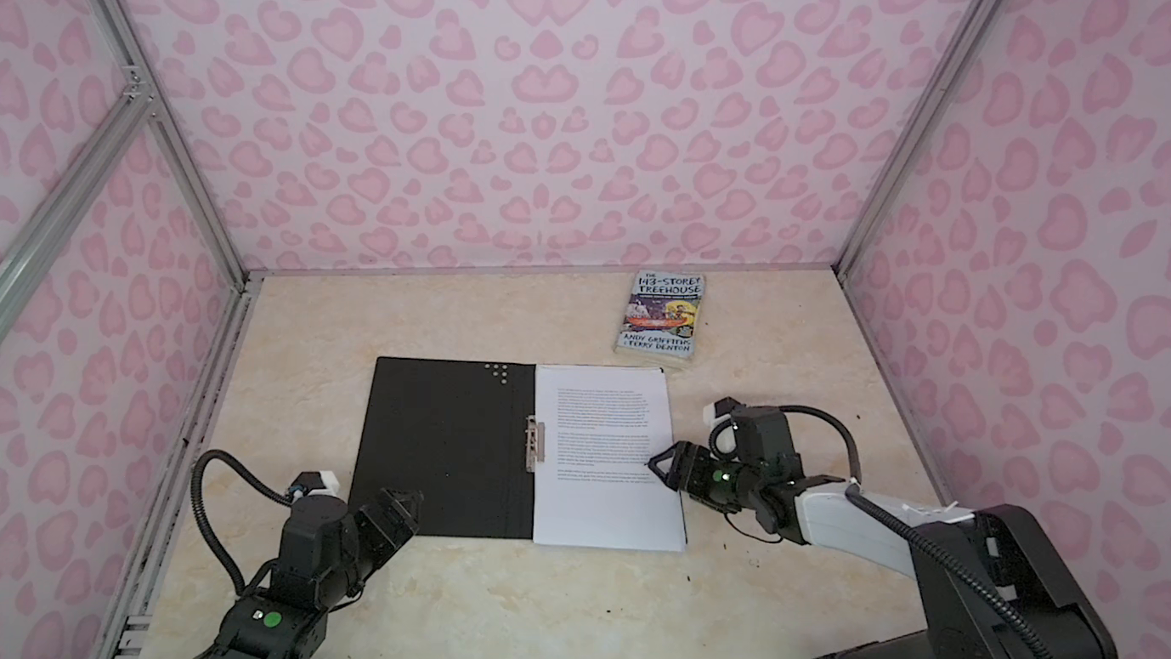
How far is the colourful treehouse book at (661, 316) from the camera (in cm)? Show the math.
Actual size ~ 13.9 cm
Endpoints: (622, 307), (700, 326)
Size in the image = sqrt((700 - 622)**2 + (326 - 307)**2) = 80 px
Focal length ~ 640 px
Depth = focal length * actual size / size in the image = 640 * 13.9 / 80 = 111.2 cm
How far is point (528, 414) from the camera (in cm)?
102.4
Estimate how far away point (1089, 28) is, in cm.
74.9
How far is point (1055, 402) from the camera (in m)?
0.813
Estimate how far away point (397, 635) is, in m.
0.827
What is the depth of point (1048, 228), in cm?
82.1
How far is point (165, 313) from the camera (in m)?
1.042
